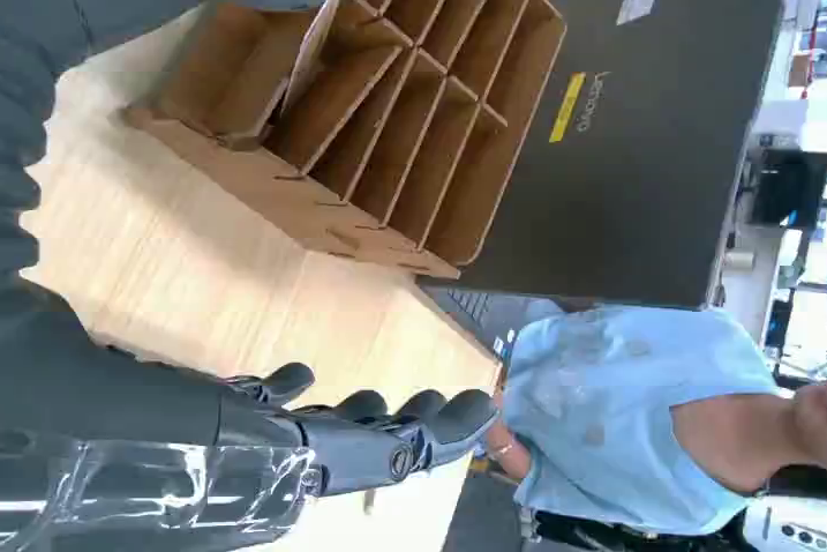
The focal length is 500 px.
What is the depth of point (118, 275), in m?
0.26
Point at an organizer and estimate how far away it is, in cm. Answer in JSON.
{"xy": [371, 165], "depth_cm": 27.6}
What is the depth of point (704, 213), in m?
0.29
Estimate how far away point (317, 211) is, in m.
0.27
